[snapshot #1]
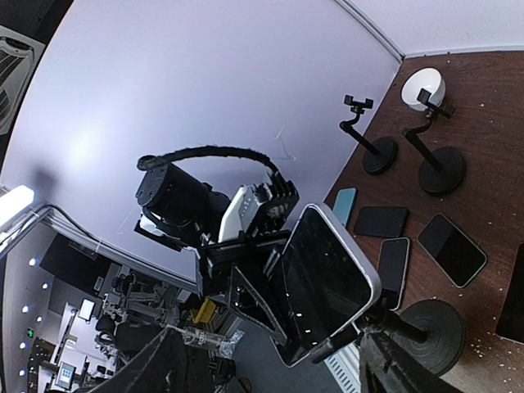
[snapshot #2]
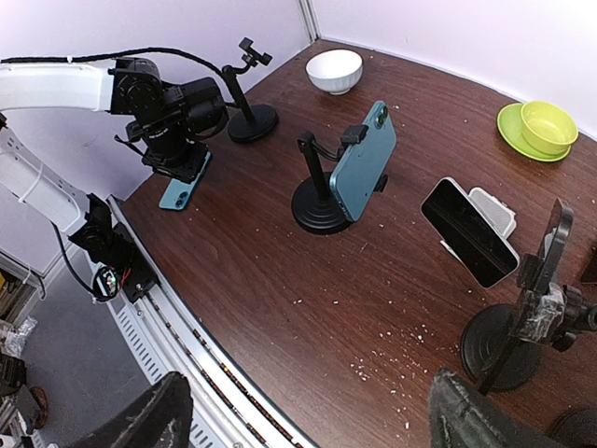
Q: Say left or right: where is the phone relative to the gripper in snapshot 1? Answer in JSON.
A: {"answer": "right"}
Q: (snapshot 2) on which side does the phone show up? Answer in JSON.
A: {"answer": "right"}
